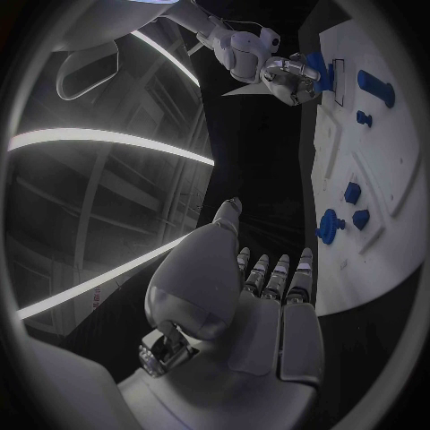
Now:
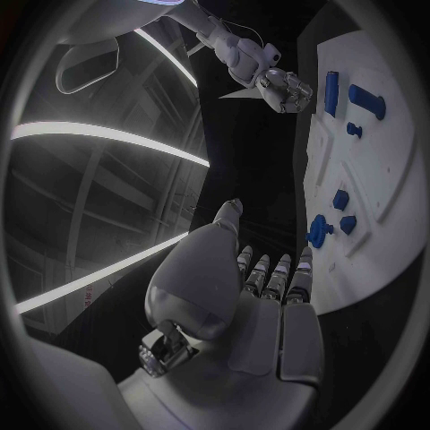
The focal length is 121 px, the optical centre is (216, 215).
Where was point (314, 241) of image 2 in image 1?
[325, 237]
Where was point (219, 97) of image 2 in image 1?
[222, 94]
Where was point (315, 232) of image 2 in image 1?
[326, 227]
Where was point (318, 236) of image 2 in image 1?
[328, 232]
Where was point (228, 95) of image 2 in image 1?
[231, 92]
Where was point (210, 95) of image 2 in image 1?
[213, 93]
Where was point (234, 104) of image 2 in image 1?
[237, 101]
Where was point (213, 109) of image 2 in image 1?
[216, 107]
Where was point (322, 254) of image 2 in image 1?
[332, 251]
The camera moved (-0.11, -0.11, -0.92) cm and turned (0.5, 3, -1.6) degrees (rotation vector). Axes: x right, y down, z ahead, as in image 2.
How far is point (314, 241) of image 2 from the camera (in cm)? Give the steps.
Match in image 1: (325, 237)
Lens distortion: too large to triangulate
Depth ≈ 17.7 cm
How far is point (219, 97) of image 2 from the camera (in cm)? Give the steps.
Match in image 1: (222, 94)
Lens distortion: small
With the camera's turn undone = (222, 94) rotated by (-0.5, -3, 1.6) degrees = (219, 96)
Parallax in y = 96 − 97 = -1 px, too small to triangulate
Depth ≈ 123.8 cm
